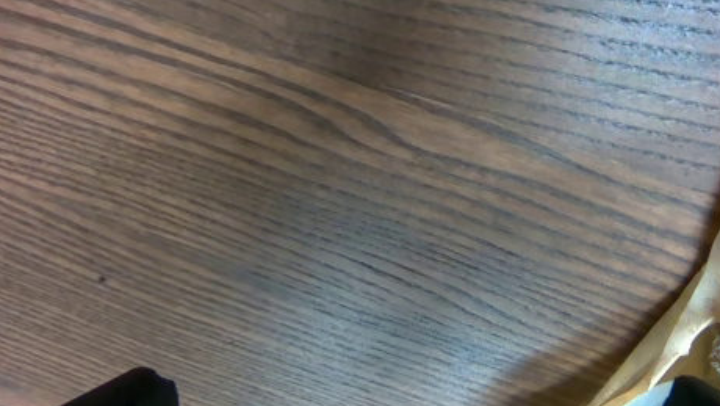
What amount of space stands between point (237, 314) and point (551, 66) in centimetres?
13.5

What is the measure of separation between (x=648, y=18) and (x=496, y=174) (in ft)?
0.190

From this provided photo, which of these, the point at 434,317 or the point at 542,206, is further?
the point at 434,317

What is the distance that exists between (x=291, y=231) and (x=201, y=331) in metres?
0.058

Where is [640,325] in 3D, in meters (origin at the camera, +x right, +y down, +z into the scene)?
(0.091, 0.040, 0.154)

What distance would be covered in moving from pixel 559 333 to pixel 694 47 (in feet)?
0.309

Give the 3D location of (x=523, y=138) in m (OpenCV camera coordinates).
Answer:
(0.048, -0.019, 0.145)

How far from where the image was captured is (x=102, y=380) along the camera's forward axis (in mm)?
215

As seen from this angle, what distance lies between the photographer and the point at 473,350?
17.1 cm

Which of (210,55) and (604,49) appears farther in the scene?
(210,55)

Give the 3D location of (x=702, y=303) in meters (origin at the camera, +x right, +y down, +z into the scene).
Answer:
(0.102, 0.030, 0.140)

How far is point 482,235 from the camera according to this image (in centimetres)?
15.7

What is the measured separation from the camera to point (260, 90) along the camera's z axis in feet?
0.523

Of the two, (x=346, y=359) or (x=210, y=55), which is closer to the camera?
(x=210, y=55)

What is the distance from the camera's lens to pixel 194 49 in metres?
0.160

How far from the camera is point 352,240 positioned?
16.9 cm

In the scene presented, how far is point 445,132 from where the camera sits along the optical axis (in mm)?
150

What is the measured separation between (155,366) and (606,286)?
17.0 centimetres

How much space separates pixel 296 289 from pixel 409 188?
5.5 cm

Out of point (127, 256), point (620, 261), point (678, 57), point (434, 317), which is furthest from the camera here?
point (127, 256)

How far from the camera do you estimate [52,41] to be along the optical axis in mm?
170

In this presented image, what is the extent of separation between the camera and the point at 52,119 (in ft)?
0.589

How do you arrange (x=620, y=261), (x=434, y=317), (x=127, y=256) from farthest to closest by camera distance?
(x=127, y=256), (x=434, y=317), (x=620, y=261)
